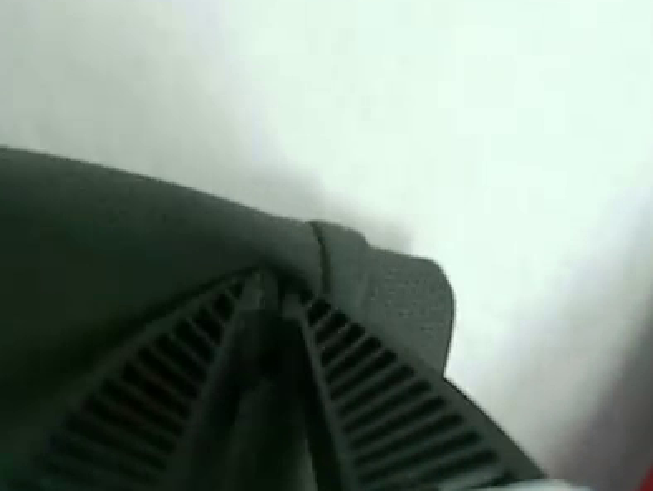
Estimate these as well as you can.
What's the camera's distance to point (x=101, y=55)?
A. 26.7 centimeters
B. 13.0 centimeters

B

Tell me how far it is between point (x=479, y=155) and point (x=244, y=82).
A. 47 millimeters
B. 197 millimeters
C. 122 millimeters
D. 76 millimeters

A

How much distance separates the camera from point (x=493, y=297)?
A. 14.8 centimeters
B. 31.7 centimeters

A

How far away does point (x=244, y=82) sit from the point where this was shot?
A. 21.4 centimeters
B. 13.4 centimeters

B

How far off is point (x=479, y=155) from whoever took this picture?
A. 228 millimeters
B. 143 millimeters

B

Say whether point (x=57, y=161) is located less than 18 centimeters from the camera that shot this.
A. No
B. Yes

B

